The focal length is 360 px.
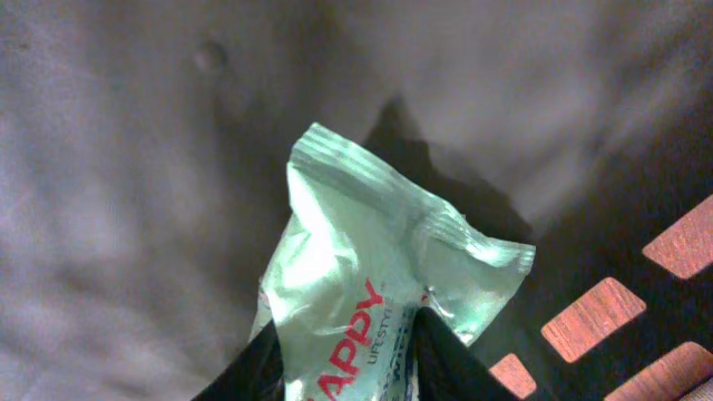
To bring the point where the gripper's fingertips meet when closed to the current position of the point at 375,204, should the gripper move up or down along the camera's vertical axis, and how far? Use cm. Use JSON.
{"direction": "up", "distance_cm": 3.3}

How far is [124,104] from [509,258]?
10.9 cm

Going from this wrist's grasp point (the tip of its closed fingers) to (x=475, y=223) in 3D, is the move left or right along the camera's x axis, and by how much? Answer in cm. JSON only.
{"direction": "right", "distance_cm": 3.5}

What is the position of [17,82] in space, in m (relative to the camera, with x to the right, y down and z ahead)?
(-0.067, -0.023, 0.071)

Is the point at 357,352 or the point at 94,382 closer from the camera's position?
the point at 357,352

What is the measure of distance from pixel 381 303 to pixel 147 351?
0.072 meters

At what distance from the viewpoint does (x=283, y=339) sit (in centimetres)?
7.9

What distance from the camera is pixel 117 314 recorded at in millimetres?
97

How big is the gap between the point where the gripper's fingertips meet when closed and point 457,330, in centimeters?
3.6

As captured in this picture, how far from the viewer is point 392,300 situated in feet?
0.286

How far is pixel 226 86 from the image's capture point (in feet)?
0.255

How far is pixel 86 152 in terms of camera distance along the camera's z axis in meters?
0.078

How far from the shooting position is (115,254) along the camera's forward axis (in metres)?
0.090

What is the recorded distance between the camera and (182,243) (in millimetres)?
91

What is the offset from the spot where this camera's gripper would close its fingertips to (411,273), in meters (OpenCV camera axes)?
(0.015, -0.015, 0.001)

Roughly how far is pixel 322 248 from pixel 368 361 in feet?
0.095

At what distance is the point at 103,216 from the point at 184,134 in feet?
0.095

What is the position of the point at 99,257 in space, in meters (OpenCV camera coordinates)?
(-0.065, 0.014, 0.089)

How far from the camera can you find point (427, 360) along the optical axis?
0.084 meters

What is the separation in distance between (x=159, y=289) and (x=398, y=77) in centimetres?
8.2

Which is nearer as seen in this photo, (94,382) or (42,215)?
(42,215)

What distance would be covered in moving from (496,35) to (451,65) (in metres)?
0.012

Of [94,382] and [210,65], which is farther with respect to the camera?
[94,382]

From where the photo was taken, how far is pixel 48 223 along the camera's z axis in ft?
0.274

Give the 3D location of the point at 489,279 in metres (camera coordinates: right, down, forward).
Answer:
(0.040, 0.024, 0.111)
